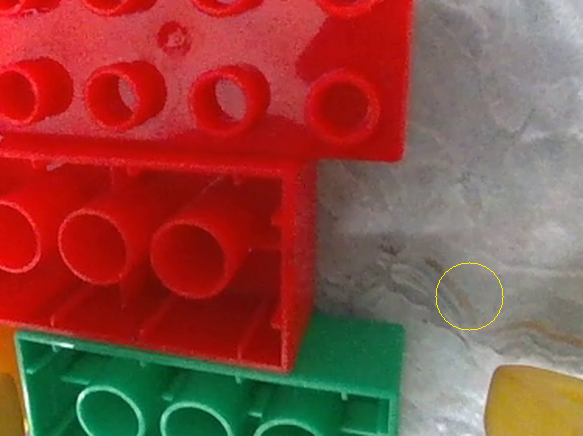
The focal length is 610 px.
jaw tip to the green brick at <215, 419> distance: 1.6 cm
